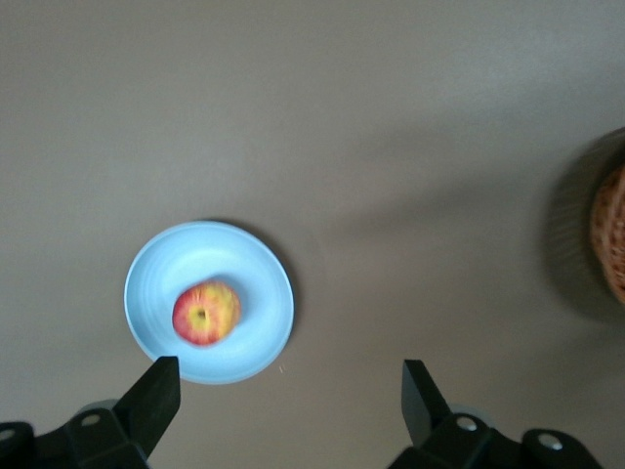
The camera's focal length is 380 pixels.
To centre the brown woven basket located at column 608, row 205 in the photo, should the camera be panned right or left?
right
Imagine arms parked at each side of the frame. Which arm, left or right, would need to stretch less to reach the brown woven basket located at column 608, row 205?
right
